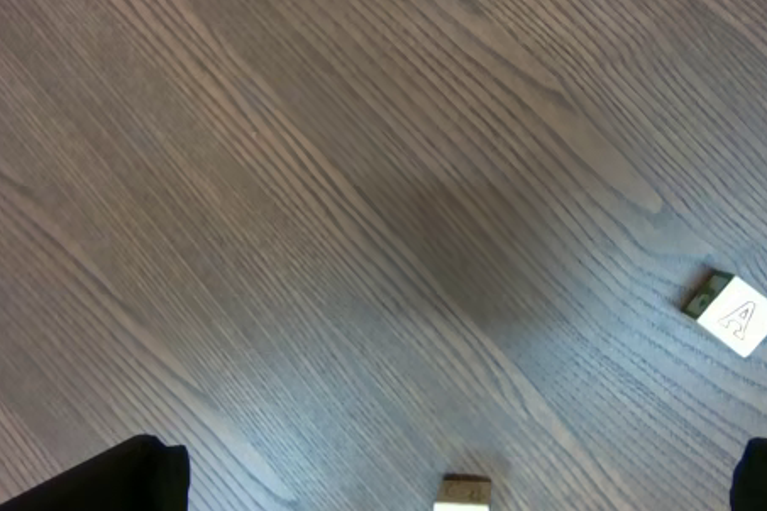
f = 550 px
| the stray cube at (461, 508) L/R | right |
| tool tip to the stray cube at (461, 508) along axis (centimeters) | 14.3 |
